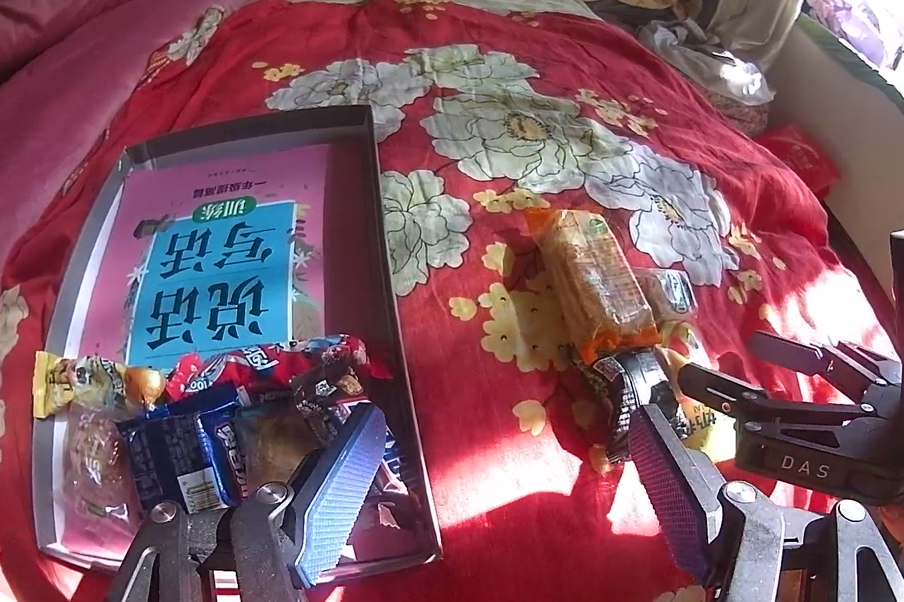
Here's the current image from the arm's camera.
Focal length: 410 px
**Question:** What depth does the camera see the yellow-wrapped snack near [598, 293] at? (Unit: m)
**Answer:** I'd estimate 0.217 meters.

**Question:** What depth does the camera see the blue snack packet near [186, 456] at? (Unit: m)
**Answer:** I'd estimate 0.124 meters.

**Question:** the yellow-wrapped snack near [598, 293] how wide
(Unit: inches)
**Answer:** About 1.8 inches across.

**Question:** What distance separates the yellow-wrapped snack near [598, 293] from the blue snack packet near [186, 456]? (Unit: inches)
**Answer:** Looks like 8.5 inches.

